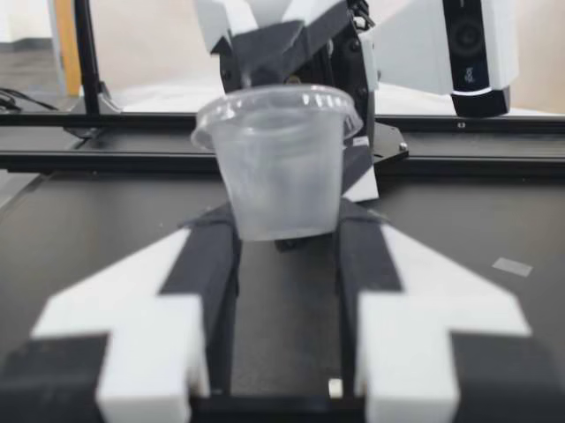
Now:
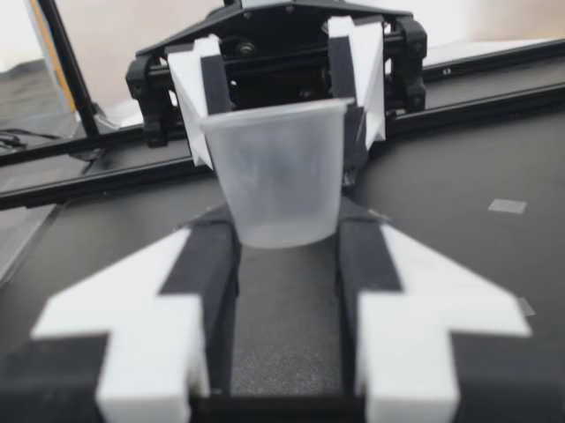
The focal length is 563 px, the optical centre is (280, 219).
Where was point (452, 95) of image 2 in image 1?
[463, 148]
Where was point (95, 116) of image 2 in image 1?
[99, 95]
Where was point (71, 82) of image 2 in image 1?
[83, 55]
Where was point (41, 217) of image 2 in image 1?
[21, 184]
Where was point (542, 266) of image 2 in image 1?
[543, 332]
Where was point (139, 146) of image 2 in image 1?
[139, 133]
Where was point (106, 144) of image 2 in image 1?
[104, 125]
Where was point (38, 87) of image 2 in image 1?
[39, 64]
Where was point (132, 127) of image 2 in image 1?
[135, 114]
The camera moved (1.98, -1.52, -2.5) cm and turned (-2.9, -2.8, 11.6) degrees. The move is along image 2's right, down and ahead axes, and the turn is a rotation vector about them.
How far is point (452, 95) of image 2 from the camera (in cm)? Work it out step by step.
Match in image 1: (463, 148)
Lens distortion: small
Without the rotation = (463, 148) rotated by (2.9, 2.8, -11.6) degrees = (474, 78)
Parallax in x = 474 - 452 = 22 px
Pixels from centre = 474 - 280 = 194 px
Depth = (focal length × move right - pixels from centre × move ahead) / parallax = (563 × 1.98 - 194 × (-2.5)) / 22 = (1114.74 - (-485)) / 22 = 1599.74 / 22 = 72.7 cm
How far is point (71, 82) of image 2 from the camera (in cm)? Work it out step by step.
Match in image 1: (83, 55)
Lens distortion: small
Without the rotation = (83, 55) rotated by (2.9, 2.8, -11.6) degrees = (79, 67)
Parallax in y = 67 - 82 = -15 px
Pixels from centre = 67 - 219 = -152 px
Depth = (focal length × move down - pixels from centre × move ahead) / parallax = (563 × (-1.52) - (-152) × (-2.5)) / (-15) = (-855.76 - 380) / (-15) = -1235.76 / (-15) = 82.4 cm
